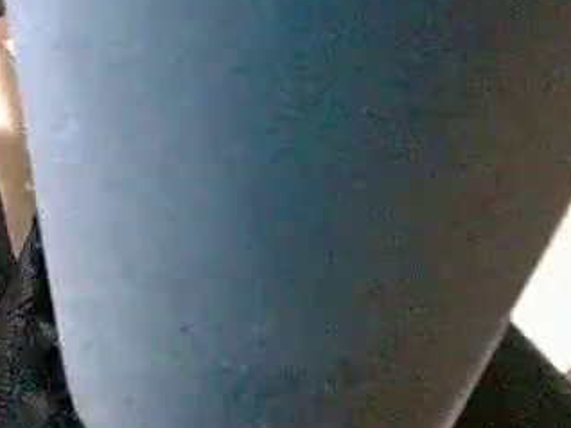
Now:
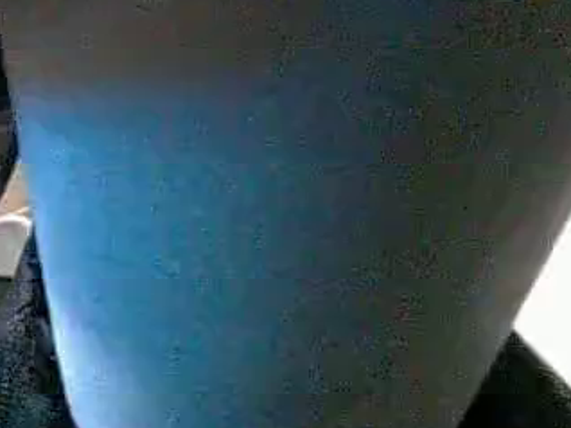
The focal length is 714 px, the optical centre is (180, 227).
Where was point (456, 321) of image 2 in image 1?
on the gripper
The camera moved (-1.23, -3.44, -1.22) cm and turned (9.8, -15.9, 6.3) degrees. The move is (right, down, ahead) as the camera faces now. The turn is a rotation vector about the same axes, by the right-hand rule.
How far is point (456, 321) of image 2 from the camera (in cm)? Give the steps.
Match in image 1: it moves with the camera, so can't triangulate
Estimated depth ≈ 5.5 cm
